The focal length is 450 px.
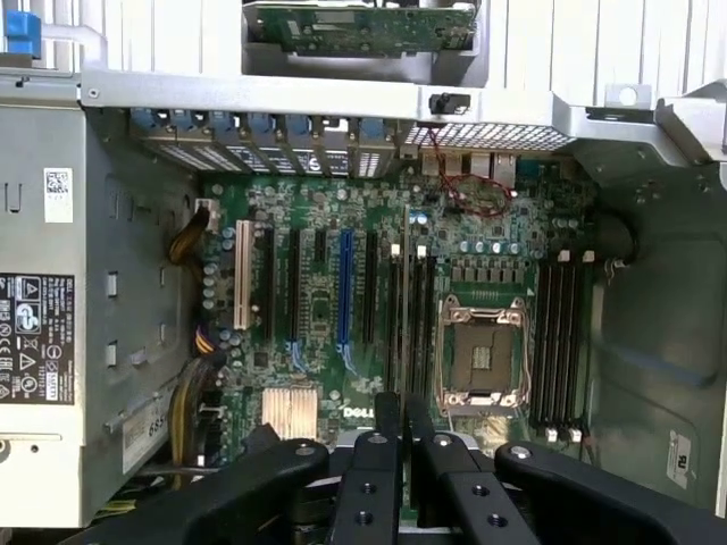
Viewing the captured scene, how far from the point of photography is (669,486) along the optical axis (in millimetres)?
285

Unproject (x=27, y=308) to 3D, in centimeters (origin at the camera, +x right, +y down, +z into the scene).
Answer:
(-16.4, 1.5, 21.6)

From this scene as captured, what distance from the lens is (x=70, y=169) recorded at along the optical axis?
0.699 ft

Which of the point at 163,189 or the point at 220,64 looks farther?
the point at 220,64

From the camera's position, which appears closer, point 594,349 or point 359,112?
point 359,112

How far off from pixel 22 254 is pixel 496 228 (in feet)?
1.039

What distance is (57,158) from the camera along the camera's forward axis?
212 mm

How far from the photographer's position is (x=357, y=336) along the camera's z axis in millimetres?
370

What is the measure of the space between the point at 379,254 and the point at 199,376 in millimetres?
165

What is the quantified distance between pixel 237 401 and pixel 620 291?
318 mm

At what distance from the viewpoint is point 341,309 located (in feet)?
1.196

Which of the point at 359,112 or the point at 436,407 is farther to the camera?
the point at 436,407

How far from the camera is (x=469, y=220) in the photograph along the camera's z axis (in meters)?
0.367

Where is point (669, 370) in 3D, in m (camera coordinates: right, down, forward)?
(0.200, 0.061, 0.288)

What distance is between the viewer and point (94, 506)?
24.2 centimetres

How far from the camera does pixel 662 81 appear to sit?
386mm

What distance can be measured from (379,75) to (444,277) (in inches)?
6.95

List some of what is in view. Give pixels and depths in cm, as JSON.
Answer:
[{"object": "CPU socket", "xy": [484, 359], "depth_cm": 37.4}, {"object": "ram", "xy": [406, 295], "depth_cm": 36.0}]
